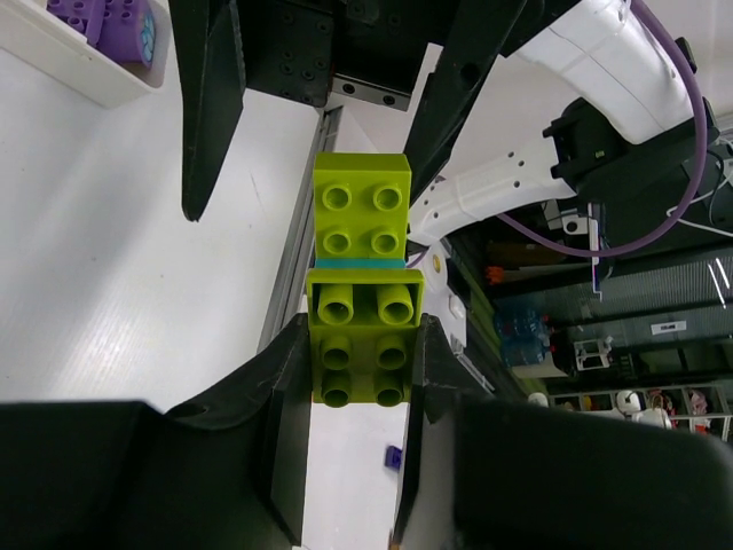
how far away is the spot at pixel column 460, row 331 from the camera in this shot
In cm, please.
Its depth is about 108.7 cm.
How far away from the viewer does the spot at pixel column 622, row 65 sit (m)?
Looks like 0.306 m.
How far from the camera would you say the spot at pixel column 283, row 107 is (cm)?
Looks like 64.2 cm.
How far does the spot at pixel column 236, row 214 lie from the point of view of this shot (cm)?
The depth is 51.6 cm.
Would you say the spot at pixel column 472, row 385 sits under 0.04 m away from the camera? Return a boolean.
false
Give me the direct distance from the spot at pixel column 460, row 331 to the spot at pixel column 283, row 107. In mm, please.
It comes to 676 mm.
